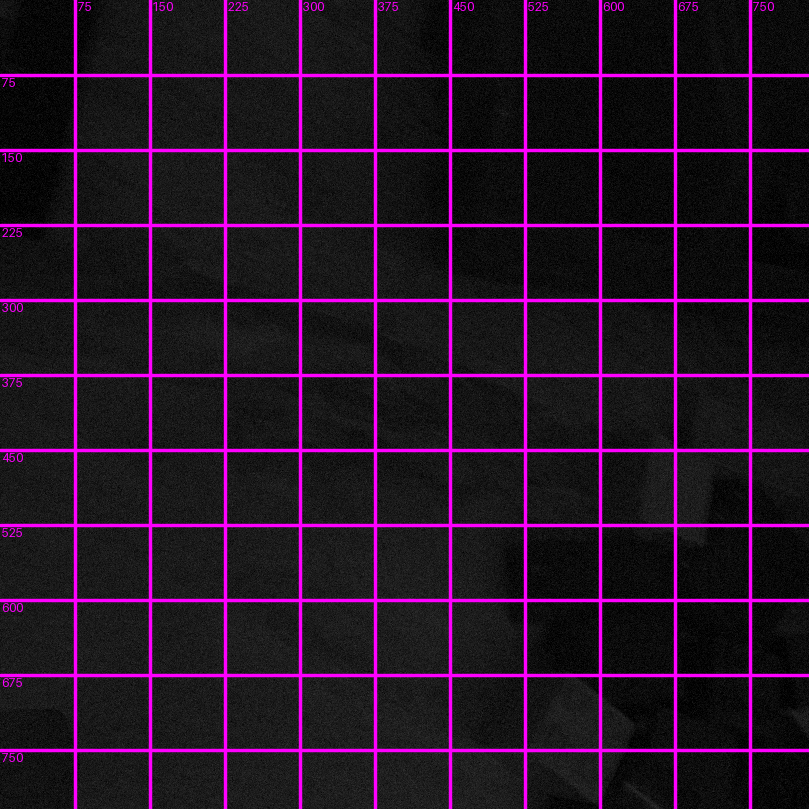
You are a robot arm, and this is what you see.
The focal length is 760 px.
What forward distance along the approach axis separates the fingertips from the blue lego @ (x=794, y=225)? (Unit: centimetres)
34.0 centimetres
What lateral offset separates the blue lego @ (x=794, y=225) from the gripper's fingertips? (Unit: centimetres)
right by 17.9 centimetres
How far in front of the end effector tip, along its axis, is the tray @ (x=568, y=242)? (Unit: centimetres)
25.8 centimetres
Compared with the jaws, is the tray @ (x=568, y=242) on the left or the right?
right
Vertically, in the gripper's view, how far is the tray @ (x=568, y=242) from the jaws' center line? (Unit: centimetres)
up by 1.9 centimetres
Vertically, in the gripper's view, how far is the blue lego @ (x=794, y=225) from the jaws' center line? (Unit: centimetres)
up by 1.6 centimetres
